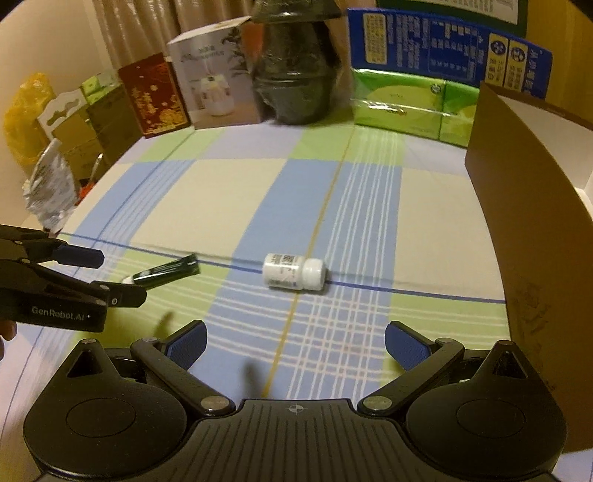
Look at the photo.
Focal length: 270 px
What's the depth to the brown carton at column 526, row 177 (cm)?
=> It's about 15.5 centimeters away.
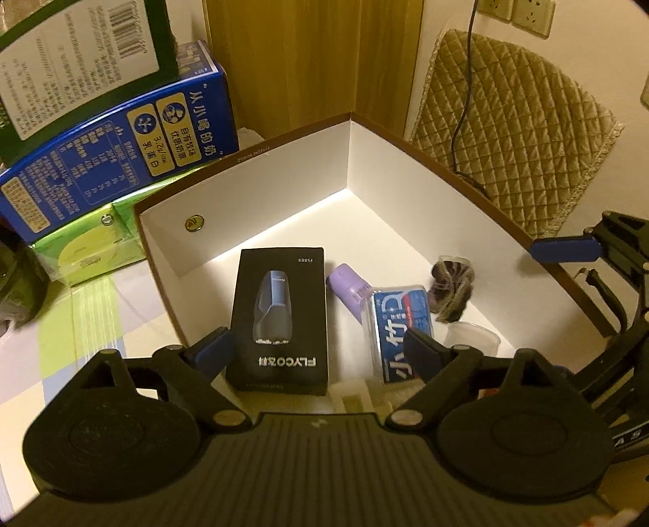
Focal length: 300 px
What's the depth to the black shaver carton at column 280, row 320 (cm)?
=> It's about 24.1 centimeters away.
